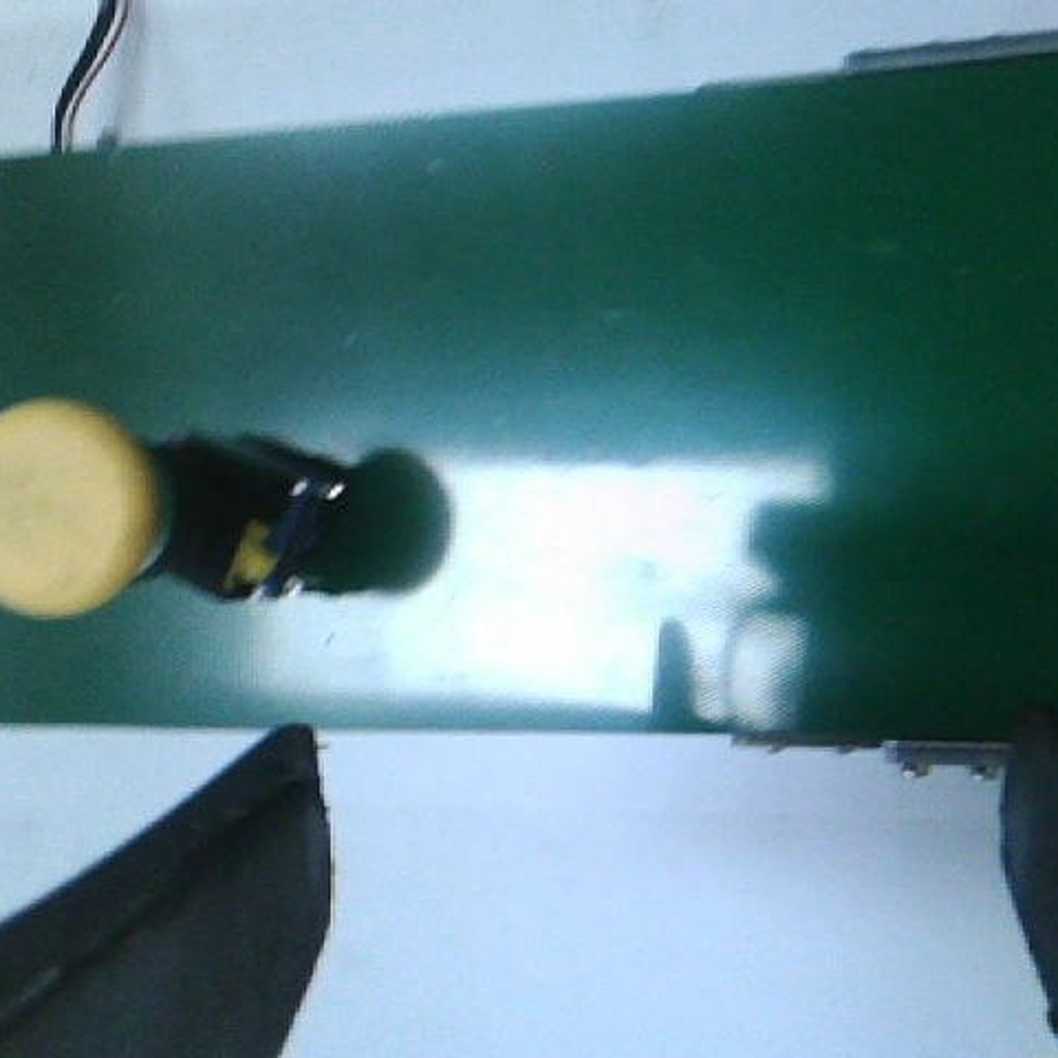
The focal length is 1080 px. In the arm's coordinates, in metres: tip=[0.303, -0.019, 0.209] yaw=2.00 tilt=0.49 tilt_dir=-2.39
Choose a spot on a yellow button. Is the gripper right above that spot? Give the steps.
Yellow button: at (60, 486)
Where the gripper would land: (776, 703)
Error right in the image ≈ -0.112 m
Error up in the image ≈ 0.044 m
Image right, in the arm's axes = (cos(yaw), sin(yaw)) = (cos(2.00), sin(2.00)) = (-0.416, 0.909)
Image up, in the arm's axes = (-sin(yaw), cos(yaw)) = (-0.909, -0.416)
Move = error right × image right + error up × image up = -0.112 × (-0.416, 0.909) + 0.044 × (-0.909, -0.416) = (0.007, -0.120) m
Goal = tip + move = (0.303, -0.019) + (0.007, -0.120) = (0.310, -0.139) m
Distance to move = √(0.007² + (-0.120)²) = 0.120 m
Lined up (within 0.02 m)? 0.120 ≥ 0.02, so no
